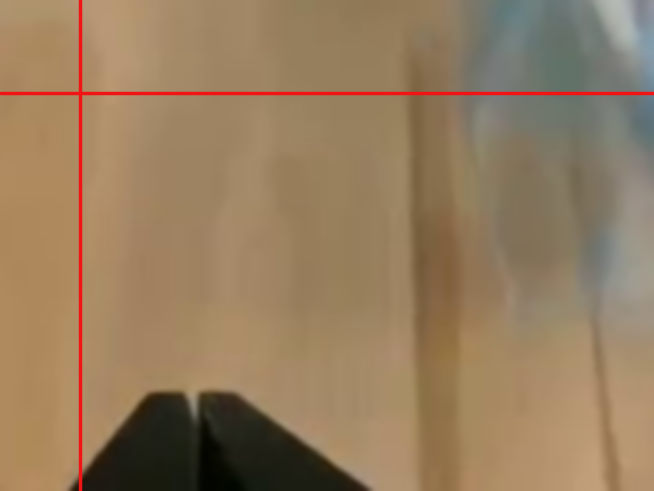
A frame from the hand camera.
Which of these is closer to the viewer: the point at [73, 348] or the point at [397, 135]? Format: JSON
{"estimate": "point at [73, 348]"}
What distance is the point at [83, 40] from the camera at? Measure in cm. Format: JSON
{"estimate_cm": 30.0}
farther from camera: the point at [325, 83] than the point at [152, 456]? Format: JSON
{"estimate": true}
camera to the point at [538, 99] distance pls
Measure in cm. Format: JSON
{"estimate_cm": 31.2}
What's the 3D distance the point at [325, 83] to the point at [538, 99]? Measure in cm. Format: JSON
{"estimate_cm": 5.8}
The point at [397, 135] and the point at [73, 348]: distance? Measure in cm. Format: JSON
{"estimate_cm": 10.6}
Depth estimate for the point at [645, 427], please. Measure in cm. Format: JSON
{"estimate_cm": 27.1}
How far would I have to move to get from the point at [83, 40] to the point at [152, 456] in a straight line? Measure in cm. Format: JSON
{"estimate_cm": 23.4}
